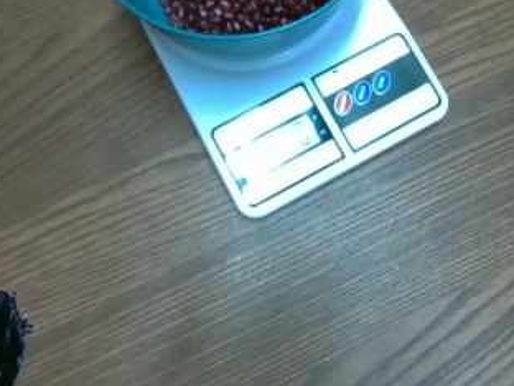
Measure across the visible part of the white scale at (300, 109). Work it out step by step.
Real span ~ 15.1 cm
Edge pixels: (195, 124), (399, 19)
Apparent span = sqrt((399 - 195)**2 + (124 - 19)**2) = 229 px
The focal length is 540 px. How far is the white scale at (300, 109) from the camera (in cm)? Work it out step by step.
Distance = focal length * real span / apparent span = 540 * 15.1 / 229 = 35.6 cm
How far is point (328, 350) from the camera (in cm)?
32.3
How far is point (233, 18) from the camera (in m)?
0.326
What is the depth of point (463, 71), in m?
0.369
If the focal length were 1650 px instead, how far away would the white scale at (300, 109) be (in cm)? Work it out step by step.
Distance = focal length * real span / apparent span = 1650 * 15.1 / 229 = 108.8 cm
